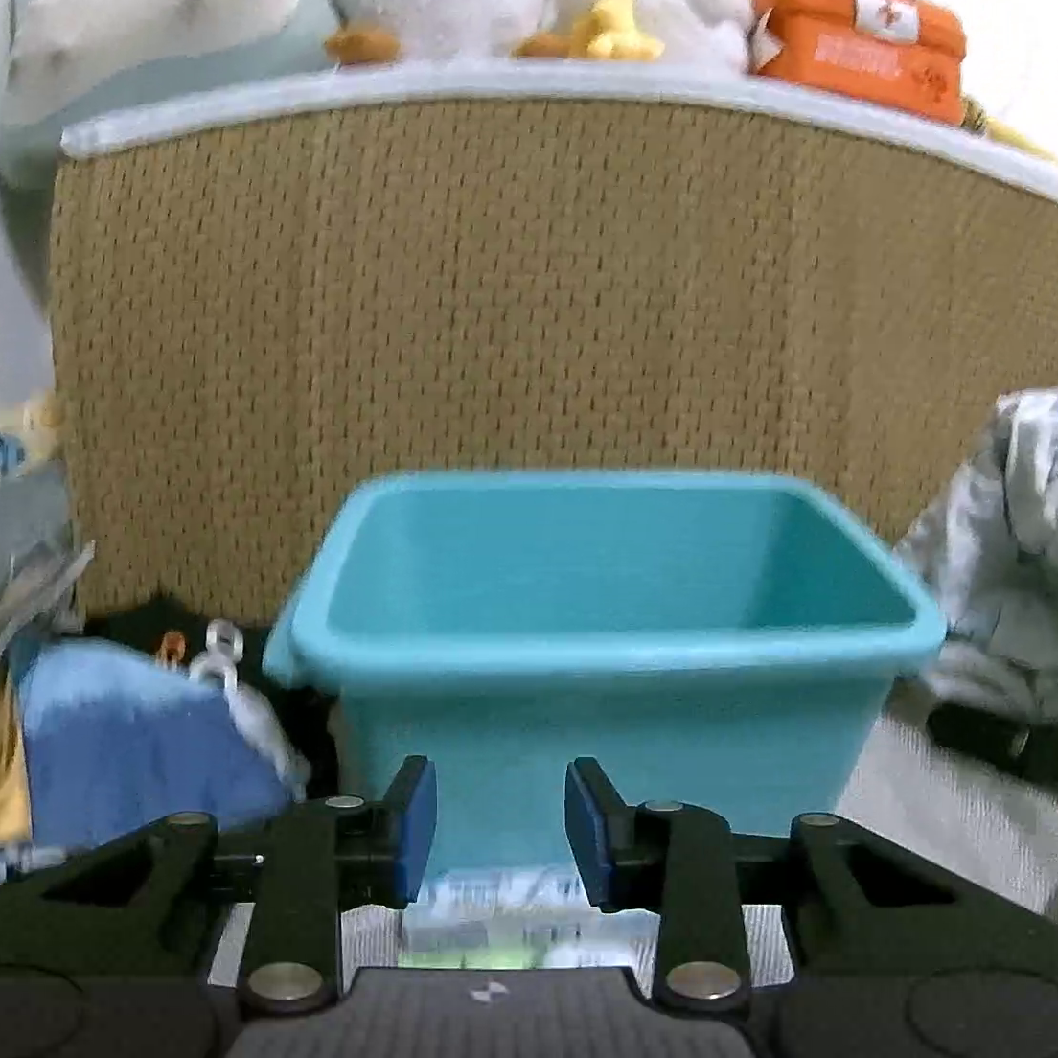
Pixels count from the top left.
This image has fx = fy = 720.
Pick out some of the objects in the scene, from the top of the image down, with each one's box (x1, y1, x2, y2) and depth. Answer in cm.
- teal plastic bin: [264, 472, 945, 873], 24.0 cm
- blue cloth: [9, 635, 291, 850], 33.0 cm

